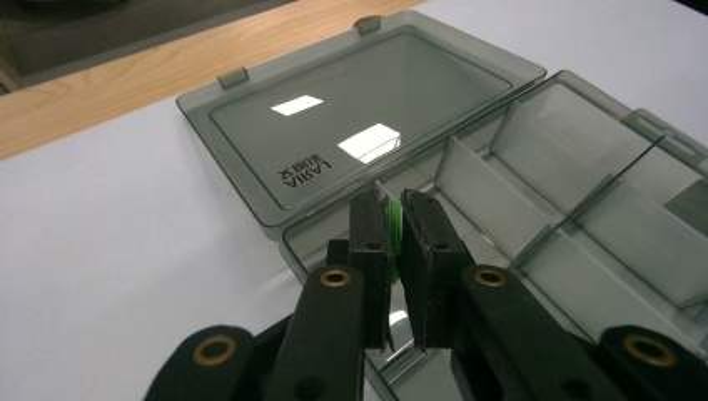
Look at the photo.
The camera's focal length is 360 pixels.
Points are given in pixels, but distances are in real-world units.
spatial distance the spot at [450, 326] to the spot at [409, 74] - 226 mm
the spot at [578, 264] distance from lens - 154 mm
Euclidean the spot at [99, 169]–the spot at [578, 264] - 256 mm
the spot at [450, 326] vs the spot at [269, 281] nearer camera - The spot at [450, 326]
